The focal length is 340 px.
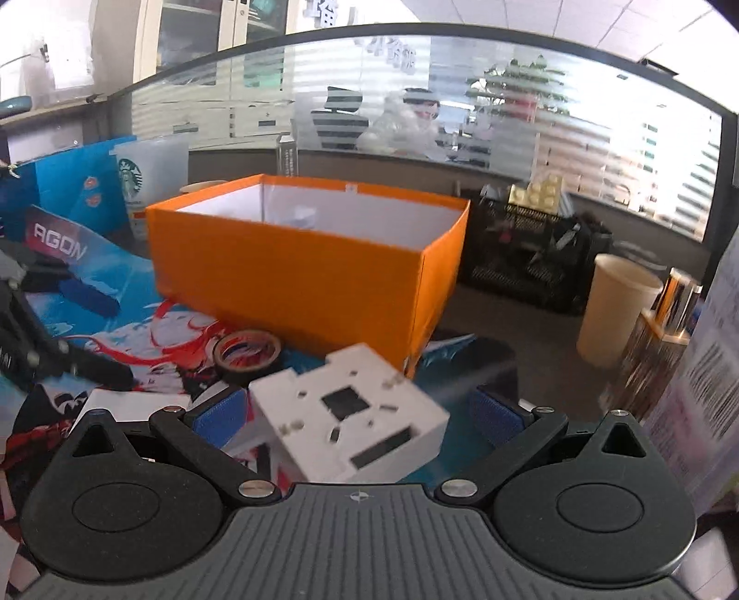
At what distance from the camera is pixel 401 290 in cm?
20.9

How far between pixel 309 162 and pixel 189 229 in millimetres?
331

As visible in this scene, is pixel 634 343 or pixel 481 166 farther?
pixel 481 166

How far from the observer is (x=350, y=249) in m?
0.21

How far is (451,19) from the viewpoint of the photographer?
10.099 ft

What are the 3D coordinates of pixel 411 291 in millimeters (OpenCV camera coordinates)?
(34, -9, 207)

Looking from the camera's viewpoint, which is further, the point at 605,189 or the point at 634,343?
the point at 605,189

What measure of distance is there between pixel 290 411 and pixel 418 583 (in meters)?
0.15

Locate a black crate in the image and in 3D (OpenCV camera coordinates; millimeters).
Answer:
[527,259], at (198, -55, 361)

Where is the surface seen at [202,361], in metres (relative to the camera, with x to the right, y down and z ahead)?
(-0.123, 0.044, 0.257)

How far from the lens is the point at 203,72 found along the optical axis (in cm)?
55.7

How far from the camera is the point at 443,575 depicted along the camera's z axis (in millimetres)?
36

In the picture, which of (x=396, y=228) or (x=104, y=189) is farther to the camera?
(x=104, y=189)

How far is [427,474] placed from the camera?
17.9cm

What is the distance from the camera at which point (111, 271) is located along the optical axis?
1.295 feet

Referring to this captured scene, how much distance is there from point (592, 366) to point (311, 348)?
26.1cm

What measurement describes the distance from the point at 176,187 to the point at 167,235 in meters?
0.29

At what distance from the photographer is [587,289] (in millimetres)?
336
